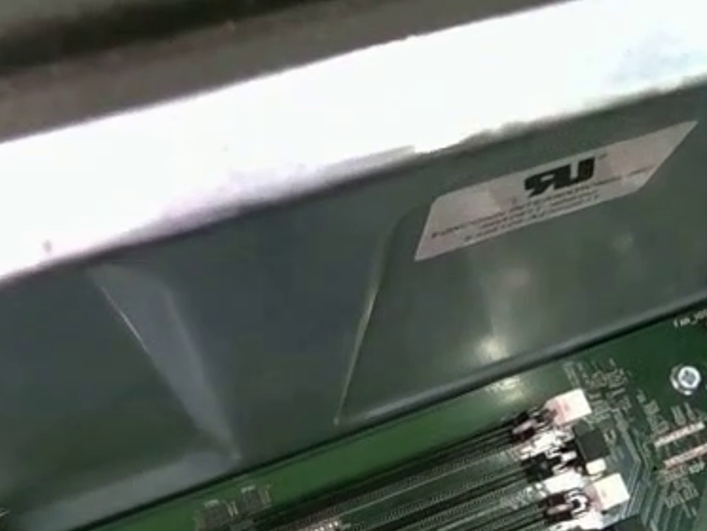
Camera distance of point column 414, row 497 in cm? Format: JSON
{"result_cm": 17.4}
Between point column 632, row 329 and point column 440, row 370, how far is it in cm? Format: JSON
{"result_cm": 6.9}
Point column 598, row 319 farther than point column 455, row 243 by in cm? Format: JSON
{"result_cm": 8.4}
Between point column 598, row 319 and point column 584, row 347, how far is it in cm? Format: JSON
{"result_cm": 2.2}
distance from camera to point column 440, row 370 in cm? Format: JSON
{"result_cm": 15.6}
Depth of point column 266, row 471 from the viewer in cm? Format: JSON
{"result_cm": 17.5}
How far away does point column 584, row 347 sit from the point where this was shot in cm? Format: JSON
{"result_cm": 19.2}
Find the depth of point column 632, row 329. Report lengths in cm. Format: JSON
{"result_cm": 19.6}
